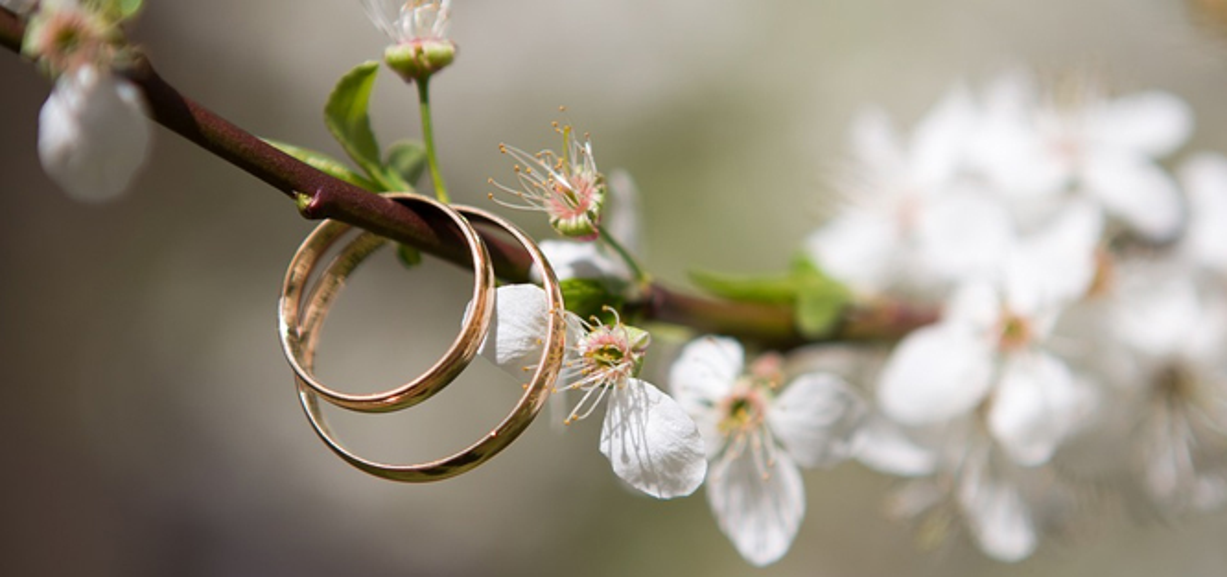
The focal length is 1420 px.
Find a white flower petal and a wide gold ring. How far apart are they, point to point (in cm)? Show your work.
White flower petal: at (93, 133), depth ≈ 10.4 cm
Wide gold ring: at (483, 443), depth ≈ 10.8 cm
Gap across the image ≈ 3.6 cm
Depth gap = 10.8 - 10.4 = 0.4 cm
Straight-line distance = sqrt(gap across the image^2 + depth gap^2) = sqrt(3.6^2 + 0.4^2) = 3.6 cm
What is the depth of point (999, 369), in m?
0.15
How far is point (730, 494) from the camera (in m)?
0.13
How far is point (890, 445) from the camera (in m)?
0.16
